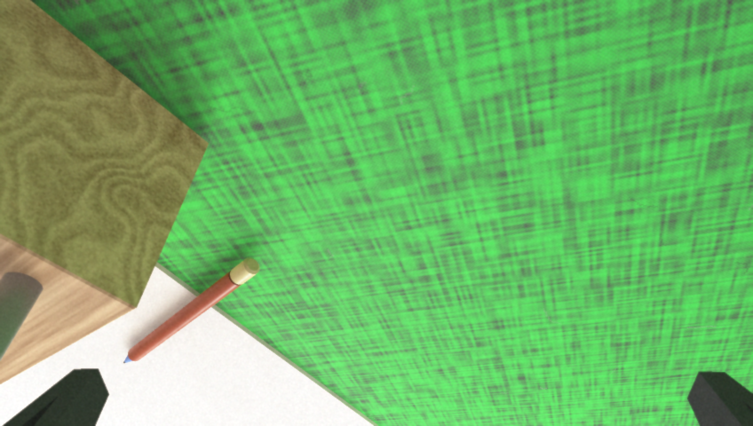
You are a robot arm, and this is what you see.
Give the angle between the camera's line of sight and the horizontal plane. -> 44 degrees.
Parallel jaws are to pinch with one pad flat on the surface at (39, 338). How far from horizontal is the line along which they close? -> 90 degrees.
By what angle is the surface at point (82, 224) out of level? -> 90 degrees.
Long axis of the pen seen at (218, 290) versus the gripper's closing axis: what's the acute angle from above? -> 45 degrees.
